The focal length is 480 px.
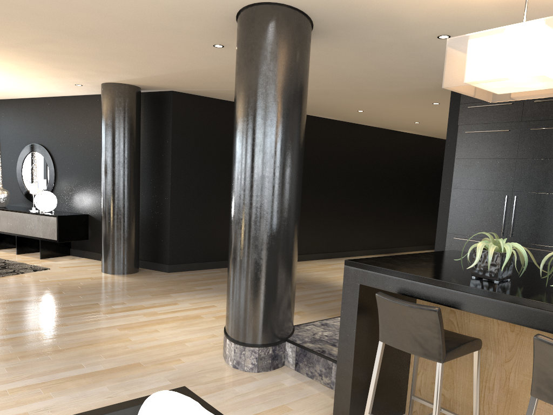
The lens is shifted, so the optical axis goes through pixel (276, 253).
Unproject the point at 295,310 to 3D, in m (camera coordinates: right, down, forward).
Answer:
(0.23, 0.68, 5.65)

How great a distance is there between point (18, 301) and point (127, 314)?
4.39 feet

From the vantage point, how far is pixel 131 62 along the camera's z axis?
5419 millimetres

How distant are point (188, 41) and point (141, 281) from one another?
137 inches

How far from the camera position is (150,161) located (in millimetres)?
7371

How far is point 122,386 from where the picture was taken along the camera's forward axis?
134 inches

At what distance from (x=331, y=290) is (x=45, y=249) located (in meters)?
4.85

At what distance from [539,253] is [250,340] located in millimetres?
3187

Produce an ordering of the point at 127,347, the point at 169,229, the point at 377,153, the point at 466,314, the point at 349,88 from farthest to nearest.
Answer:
the point at 377,153
the point at 169,229
the point at 349,88
the point at 127,347
the point at 466,314

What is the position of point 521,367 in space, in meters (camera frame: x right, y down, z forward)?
(1.34, 0.62, 2.60)

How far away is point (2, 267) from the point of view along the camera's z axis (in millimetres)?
7079

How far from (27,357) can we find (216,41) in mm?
3183

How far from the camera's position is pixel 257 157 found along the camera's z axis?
3.53 meters

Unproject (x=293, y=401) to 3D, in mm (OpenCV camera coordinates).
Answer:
(118, 1027, 3297)

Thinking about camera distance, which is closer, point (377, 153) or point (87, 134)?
point (87, 134)

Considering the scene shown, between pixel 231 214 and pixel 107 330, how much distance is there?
5.91ft

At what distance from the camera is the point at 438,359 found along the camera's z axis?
2.29 metres

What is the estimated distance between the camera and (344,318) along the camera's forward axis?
2.80 metres

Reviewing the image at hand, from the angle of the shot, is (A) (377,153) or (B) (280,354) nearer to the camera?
(B) (280,354)

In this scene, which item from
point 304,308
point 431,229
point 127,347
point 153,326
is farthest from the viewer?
point 431,229

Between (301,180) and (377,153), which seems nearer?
(301,180)

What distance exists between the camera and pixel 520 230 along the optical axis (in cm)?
501

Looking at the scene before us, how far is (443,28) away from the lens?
12.2ft
